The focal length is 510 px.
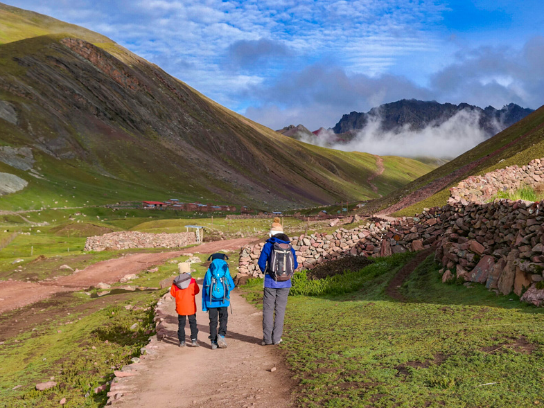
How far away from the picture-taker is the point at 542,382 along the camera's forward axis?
698 cm

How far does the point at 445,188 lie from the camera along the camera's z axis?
34476mm

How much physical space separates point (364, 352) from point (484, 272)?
573 cm

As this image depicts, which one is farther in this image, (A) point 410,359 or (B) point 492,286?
(B) point 492,286

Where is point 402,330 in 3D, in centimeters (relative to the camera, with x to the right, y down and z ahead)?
(272, 265, 1068)

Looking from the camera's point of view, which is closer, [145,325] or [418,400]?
[418,400]

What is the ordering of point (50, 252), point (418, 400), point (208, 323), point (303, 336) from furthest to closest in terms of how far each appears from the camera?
1. point (50, 252)
2. point (208, 323)
3. point (303, 336)
4. point (418, 400)

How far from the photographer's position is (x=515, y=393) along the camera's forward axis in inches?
266

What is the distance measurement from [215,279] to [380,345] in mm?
3937

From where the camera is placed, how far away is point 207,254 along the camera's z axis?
3654cm

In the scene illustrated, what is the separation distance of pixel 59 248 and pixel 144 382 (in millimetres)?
44134

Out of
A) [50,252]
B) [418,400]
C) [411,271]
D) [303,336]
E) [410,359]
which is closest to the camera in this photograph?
[418,400]

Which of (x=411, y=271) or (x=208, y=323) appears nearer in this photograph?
(x=208, y=323)

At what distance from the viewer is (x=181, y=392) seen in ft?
27.4

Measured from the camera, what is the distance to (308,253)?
23449 millimetres

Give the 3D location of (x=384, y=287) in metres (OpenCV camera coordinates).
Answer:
(3.59, 2.64, 16.24)

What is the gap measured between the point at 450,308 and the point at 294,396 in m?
5.86

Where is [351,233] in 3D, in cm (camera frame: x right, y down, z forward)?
(365, 137, 2338)

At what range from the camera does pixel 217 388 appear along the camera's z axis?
8414 mm

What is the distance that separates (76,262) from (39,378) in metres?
25.5

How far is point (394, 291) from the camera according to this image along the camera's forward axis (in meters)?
15.4

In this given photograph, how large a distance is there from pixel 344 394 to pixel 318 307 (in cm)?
757

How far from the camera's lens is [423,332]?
1025 cm
